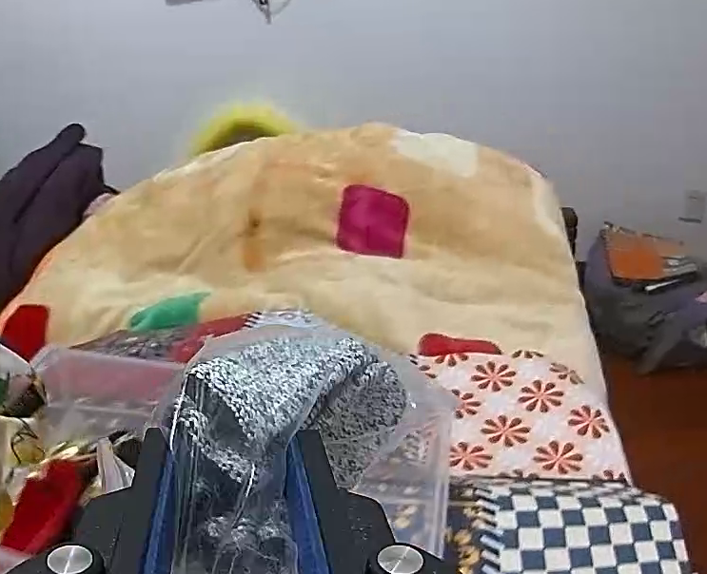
Using depth, how far is pixel (397, 313) from pixel (477, 217)? Answer in a sentence.
Answer: Between pixel (397, 313) and pixel (477, 217), the distance is 8.0 inches.
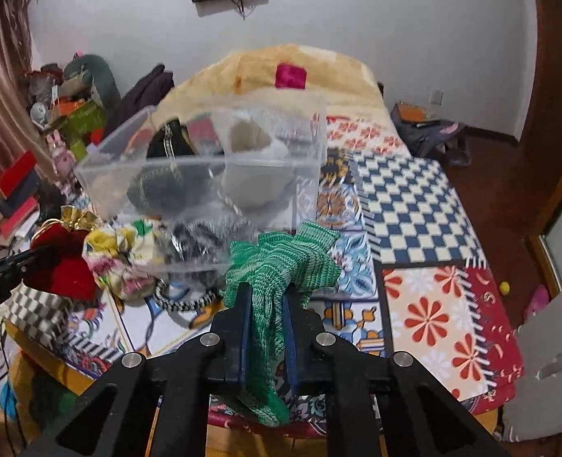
Using depth, how far is the bag @ (430, 131) from the folded plush blanket @ (271, 65)? Answer in a sentence.
Answer: Between the bag @ (430, 131) and the folded plush blanket @ (271, 65), the distance is 36.8 inches.
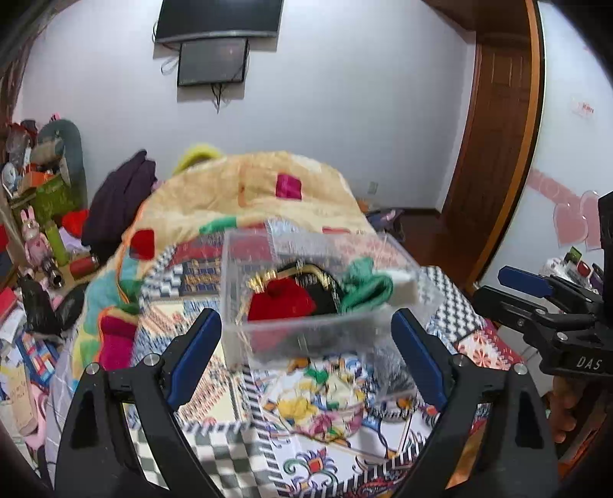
Using depth, how far is the yellow blanket @ (249, 192) from the red pouch @ (281, 305)? Answer in a sentence.
Answer: Between the yellow blanket @ (249, 192) and the red pouch @ (281, 305), the distance is 20.1 inches.
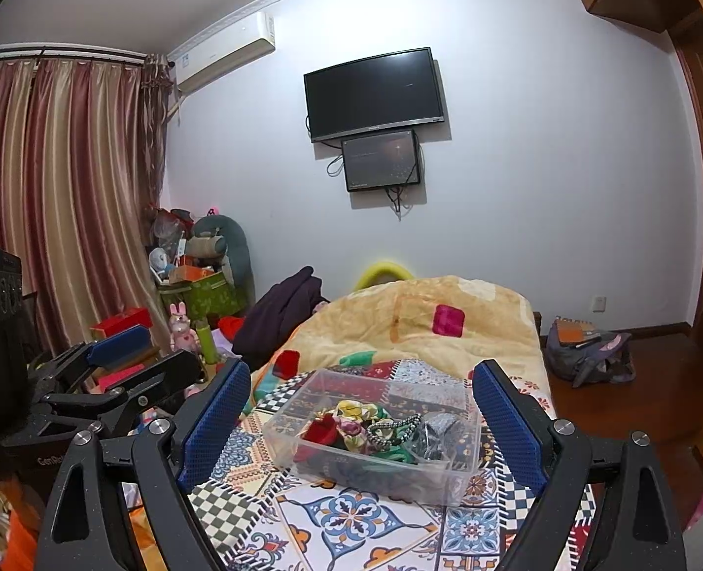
Using depth, how far is pixel (330, 137) from the backpack @ (590, 351)? Answer in a sentence.
Answer: Between pixel (330, 137) and the backpack @ (590, 351), the distance is 67.3 inches.
